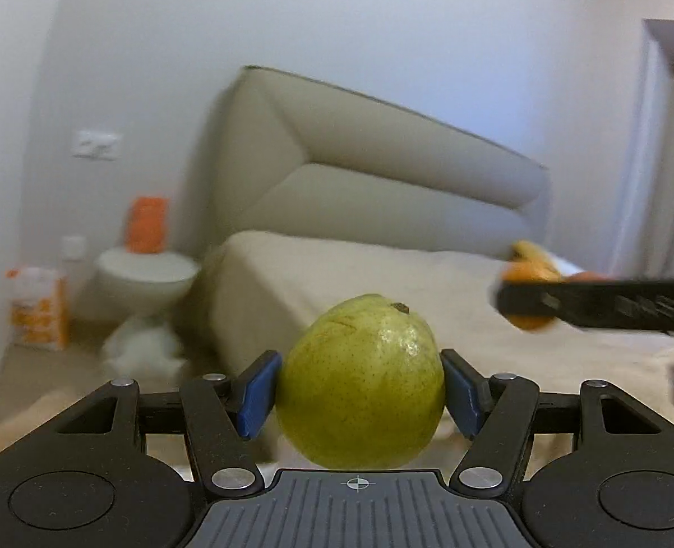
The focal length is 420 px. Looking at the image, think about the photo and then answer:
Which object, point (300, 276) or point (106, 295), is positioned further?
point (106, 295)

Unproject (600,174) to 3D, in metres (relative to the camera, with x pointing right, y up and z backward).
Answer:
(1.827, 0.680, -2.435)

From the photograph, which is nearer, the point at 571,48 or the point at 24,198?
the point at 24,198

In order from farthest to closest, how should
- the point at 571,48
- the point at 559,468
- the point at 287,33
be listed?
the point at 571,48 > the point at 287,33 > the point at 559,468

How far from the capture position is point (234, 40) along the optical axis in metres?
1.334

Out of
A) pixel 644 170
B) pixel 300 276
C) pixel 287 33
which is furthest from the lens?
pixel 644 170

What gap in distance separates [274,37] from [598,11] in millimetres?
2375

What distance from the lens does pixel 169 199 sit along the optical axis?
145.0 centimetres

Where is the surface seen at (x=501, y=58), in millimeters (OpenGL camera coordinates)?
(846, 1119, -1848)

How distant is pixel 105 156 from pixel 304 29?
88.9cm

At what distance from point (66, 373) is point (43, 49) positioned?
111.8 centimetres

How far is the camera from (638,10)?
1846mm

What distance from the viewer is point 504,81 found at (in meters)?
1.900

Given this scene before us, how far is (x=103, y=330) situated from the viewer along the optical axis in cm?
147.0

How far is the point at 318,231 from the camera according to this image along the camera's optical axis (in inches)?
59.09

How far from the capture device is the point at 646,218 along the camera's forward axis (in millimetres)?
2594

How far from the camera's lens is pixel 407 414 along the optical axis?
0.112 meters

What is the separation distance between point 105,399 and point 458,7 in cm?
214.2

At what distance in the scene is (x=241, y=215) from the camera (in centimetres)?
138.3

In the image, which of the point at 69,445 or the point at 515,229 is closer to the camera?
the point at 69,445

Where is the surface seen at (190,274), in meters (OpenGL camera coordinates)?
(-0.487, -0.003, -1.334)

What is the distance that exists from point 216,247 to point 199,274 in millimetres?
168

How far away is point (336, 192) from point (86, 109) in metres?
0.982
